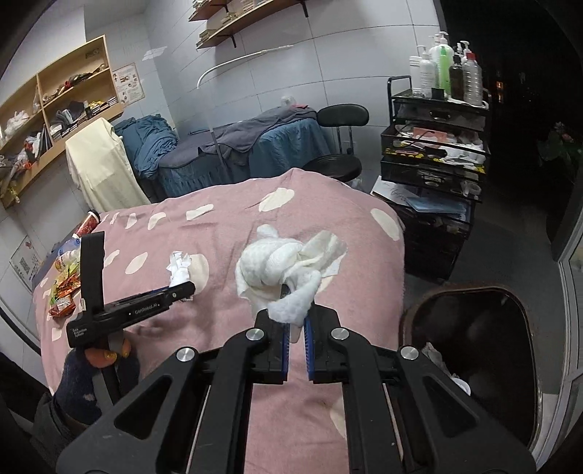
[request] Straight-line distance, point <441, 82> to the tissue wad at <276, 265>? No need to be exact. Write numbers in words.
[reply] Eight hundred forty-nine millimetres.
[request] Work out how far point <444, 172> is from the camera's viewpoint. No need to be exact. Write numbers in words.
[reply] Four hundred ninety-nine millimetres.
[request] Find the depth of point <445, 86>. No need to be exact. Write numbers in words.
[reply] Five hundred nine millimetres.
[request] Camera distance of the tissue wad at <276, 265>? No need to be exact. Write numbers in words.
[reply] One hundred nineteen millimetres.
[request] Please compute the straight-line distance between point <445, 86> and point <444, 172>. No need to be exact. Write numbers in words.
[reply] Three hundred fifty-three millimetres.
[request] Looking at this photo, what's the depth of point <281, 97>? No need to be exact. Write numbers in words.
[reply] One thousand three hundred sixty-three millimetres.
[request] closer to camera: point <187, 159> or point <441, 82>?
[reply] Point <441, 82>.
